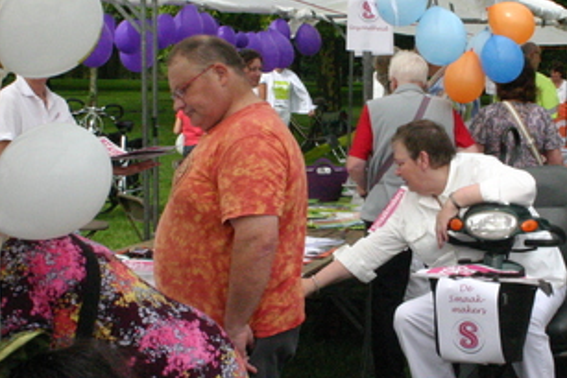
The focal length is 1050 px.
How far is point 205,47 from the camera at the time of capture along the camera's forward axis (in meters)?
3.53

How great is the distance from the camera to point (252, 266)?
3333 millimetres

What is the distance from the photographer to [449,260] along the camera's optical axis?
187 inches

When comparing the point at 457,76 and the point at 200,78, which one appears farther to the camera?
the point at 457,76

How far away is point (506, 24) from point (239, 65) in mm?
3607

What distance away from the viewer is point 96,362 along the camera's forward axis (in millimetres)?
1272

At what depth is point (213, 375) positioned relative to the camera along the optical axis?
2661 millimetres

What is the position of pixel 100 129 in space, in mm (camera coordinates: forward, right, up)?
(15885, -2701, 884)

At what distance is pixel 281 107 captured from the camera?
1363cm

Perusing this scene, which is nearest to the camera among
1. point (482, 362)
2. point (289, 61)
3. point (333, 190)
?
point (482, 362)

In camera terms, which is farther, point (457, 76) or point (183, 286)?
point (457, 76)

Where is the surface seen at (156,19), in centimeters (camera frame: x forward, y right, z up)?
(812, -97, 130)

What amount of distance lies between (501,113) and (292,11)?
7966 mm

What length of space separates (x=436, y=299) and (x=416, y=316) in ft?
1.07

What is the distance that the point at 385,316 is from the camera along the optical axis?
19.3ft

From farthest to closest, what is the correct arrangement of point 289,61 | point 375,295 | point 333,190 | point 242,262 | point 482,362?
point 289,61
point 333,190
point 375,295
point 482,362
point 242,262

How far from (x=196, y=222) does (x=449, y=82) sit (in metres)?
3.64

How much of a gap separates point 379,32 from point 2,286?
3683mm

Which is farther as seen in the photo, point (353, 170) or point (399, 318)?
point (353, 170)

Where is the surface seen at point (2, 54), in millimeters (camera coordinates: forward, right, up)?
(2726, -707, 343)

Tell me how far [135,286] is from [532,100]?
5.19m

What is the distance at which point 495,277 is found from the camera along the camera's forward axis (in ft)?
13.1

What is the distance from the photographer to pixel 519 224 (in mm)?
4147
